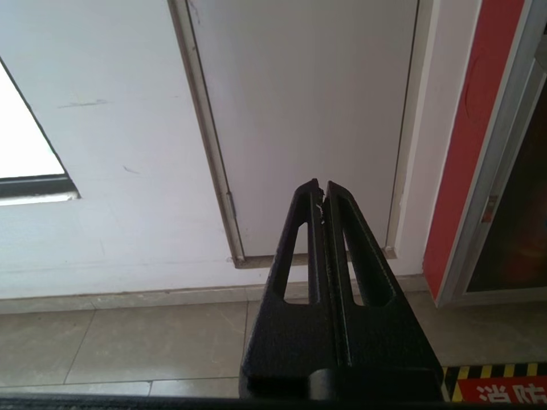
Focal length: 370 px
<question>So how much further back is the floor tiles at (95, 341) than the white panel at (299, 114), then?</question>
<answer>around 0.419 m</answer>
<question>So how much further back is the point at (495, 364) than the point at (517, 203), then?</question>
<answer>around 0.270 m</answer>
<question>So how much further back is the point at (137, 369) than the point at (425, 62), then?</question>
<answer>around 0.419 m</answer>
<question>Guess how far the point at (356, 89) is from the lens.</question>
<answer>around 0.942 m</answer>
